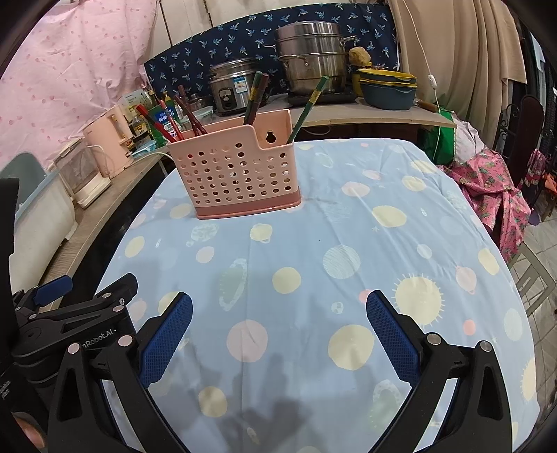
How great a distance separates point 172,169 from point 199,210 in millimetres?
554

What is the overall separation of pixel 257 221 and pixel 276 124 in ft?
0.512

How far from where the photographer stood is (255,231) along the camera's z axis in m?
0.317

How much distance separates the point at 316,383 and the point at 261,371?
2.17 inches

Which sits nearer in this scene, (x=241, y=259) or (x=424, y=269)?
(x=424, y=269)

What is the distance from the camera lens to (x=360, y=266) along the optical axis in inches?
9.59

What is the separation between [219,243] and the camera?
1.029 feet

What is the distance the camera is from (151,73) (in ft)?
2.841

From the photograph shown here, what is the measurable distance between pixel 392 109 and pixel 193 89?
108.7cm

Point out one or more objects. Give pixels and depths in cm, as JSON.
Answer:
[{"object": "green chopsticks", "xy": [309, 104], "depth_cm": 22.0}, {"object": "red chopsticks", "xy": [167, 135], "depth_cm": 25.5}]

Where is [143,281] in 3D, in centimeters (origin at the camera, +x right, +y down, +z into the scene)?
(-21.4, 7.4, 28.5)

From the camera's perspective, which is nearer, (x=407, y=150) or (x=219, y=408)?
(x=219, y=408)

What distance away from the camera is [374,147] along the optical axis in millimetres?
459

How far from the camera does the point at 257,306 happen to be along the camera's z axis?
23.4 cm

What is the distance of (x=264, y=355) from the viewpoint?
192 mm

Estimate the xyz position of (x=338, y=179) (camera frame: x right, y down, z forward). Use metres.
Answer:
(0.107, -0.099, 0.376)

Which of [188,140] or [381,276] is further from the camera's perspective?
[188,140]

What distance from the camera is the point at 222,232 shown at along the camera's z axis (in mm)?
328
